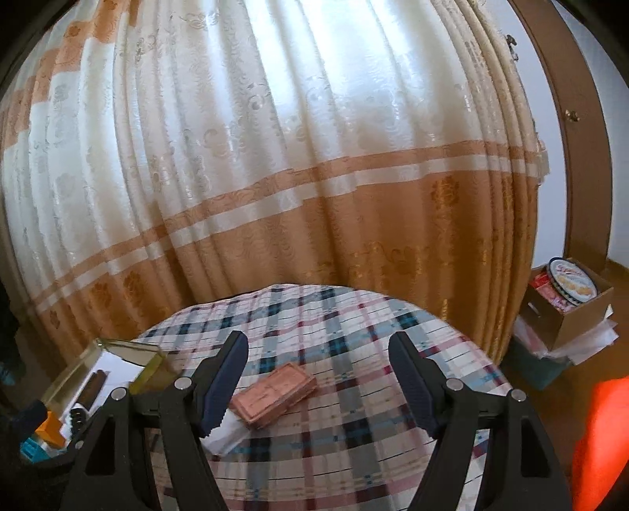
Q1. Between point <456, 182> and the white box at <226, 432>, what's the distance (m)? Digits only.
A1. 0.607

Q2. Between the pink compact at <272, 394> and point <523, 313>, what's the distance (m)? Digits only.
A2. 0.839

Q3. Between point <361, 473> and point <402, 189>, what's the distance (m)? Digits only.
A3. 0.482

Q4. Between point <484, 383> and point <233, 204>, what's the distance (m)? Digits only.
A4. 0.437

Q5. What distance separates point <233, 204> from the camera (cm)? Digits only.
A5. 40.2

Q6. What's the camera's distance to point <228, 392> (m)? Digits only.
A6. 0.081

